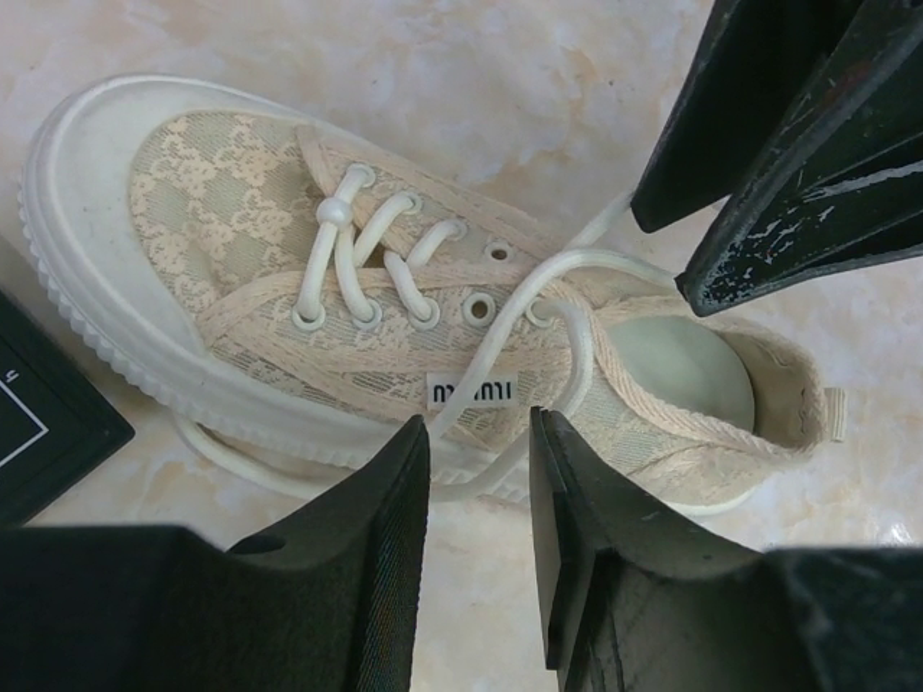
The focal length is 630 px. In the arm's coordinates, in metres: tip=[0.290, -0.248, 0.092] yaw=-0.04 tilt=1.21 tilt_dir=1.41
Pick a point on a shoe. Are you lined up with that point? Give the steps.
Shoe: pixel (212, 218)
Going straight down, the gripper lands at: (460, 443)
Error right in the picture ≈ -0.073 m
Error up in the picture ≈ 0.061 m
Picture right, in the arm's axes = (cos(yaw), sin(yaw)) = (cos(-0.04), sin(-0.04)) = (0.999, -0.040)
Picture up, in the arm's axes = (-sin(yaw), cos(yaw)) = (0.040, 0.999)
Move = error right · picture right + error up · picture up = -0.073 · (0.999, -0.040) + 0.061 · (0.040, 0.999) = (-0.070, 0.064) m
New position = tip + move = (0.290, -0.248) + (-0.070, 0.064) = (0.220, -0.184) m
Distance to move = √((-0.070)² + 0.064²) = 0.095 m
Lined up (within 0.02 m)? 0.095 ≥ 0.02, so no
